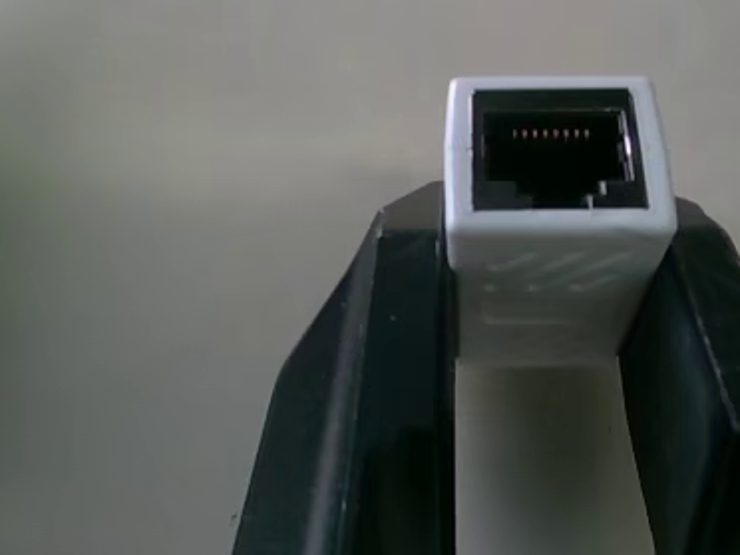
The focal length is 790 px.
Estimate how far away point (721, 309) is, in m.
0.068
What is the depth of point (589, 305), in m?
0.080
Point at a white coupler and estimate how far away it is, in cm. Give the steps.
Pixel: (552, 182)
Opposite edges: (557, 79), (562, 363)
Apparent size = sqrt((562 - 557)^2 + (363 - 79)^2) = 284 px
True size: about 3.2 cm
Distance = focal length * true size / apparent size = 790 * 3.2 / 284 = 8.9 cm
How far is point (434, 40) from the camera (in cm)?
11.7
